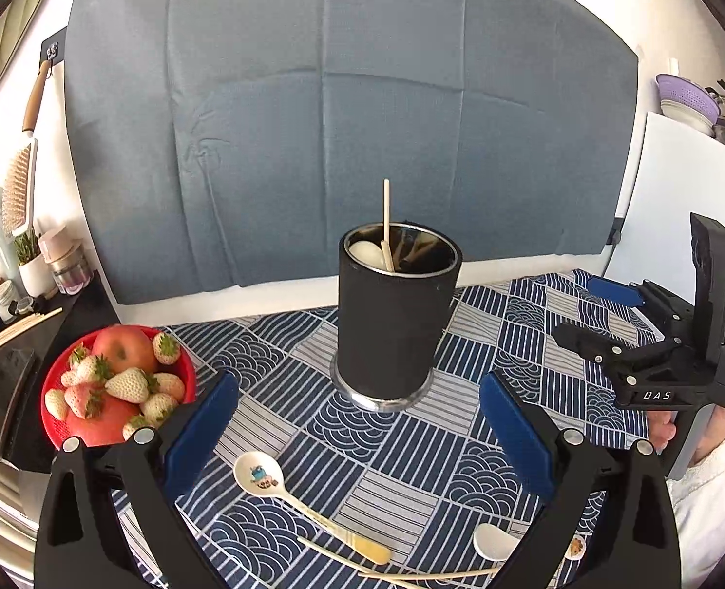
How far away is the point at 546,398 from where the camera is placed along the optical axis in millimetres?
306

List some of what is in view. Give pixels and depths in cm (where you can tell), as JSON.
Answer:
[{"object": "plain white spoon", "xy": [492, 542]}, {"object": "blue cloth backdrop", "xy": [349, 118], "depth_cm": 34.2}, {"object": "black utensil holder", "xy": [396, 320], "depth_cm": 23.6}, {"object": "cartoon-printed spoon", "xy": [266, 476], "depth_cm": 22.5}, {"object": "dark side shelf", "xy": [49, 347]}]

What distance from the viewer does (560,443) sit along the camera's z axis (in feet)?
0.214

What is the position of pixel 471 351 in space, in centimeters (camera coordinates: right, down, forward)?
(14.5, 7.5, 37.7)

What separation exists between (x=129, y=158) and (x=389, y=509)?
0.505 m

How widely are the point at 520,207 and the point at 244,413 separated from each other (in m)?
0.560

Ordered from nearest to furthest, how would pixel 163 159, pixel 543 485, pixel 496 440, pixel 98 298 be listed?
pixel 543 485 → pixel 496 440 → pixel 163 159 → pixel 98 298

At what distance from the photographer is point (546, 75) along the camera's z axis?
348 millimetres

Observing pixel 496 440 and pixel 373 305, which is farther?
pixel 496 440

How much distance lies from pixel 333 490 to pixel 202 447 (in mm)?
193

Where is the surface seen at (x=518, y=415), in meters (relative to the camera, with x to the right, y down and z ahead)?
(0.051, 0.039, 0.083)

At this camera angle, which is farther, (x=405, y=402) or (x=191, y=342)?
(x=191, y=342)

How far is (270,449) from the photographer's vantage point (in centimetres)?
25.1

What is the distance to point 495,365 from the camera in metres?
0.355

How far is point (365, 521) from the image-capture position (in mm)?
201

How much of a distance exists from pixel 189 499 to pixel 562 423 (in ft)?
1.322

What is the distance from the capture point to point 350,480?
0.764 ft

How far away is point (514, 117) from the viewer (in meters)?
0.389
